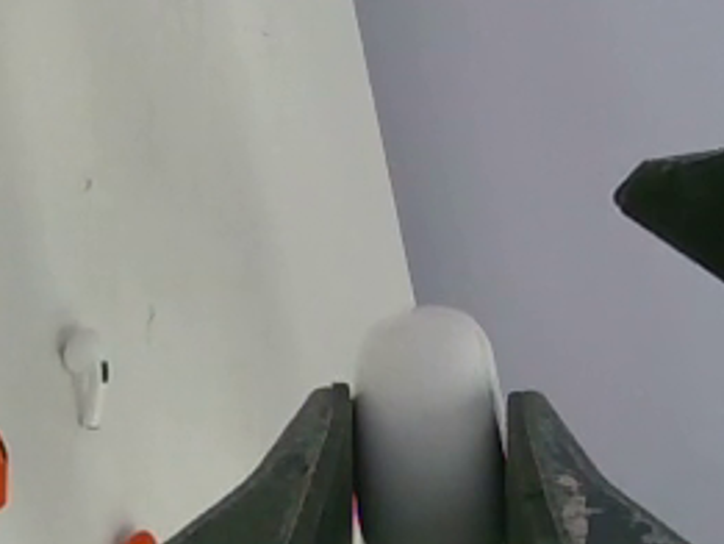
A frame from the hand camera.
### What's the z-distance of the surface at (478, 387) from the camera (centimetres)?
14.3 centimetres

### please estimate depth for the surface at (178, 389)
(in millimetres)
434 millimetres

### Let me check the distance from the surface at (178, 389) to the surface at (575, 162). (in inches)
17.8 inches

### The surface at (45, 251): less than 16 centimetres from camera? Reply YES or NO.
NO

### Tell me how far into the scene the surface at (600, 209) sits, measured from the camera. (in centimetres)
79.6 centimetres

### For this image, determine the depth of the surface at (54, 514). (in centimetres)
34.6 centimetres

